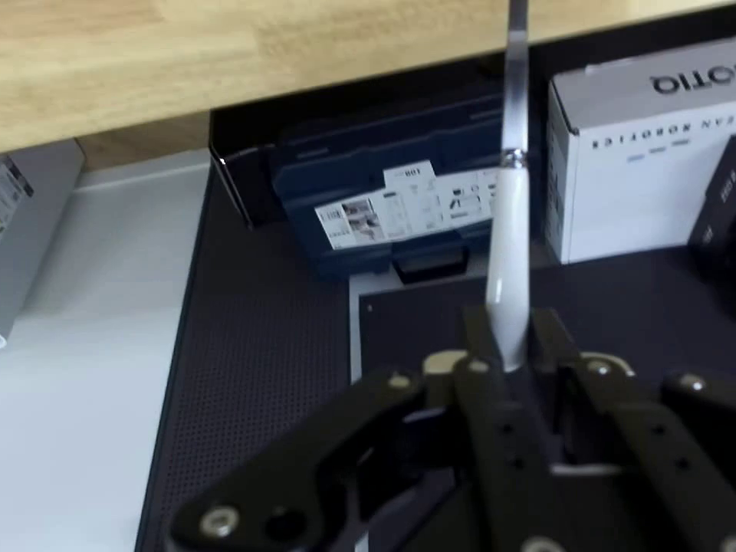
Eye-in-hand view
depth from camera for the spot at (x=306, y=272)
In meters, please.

roughly 1.030 m

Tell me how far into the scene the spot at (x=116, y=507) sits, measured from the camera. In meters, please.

roughly 0.862 m

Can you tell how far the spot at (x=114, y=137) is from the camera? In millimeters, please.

roughly 1323 mm

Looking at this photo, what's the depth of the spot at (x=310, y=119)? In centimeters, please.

roughly 79.1 cm

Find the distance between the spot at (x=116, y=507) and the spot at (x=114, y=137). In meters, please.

roughly 0.829 m

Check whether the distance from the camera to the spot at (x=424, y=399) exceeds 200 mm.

no

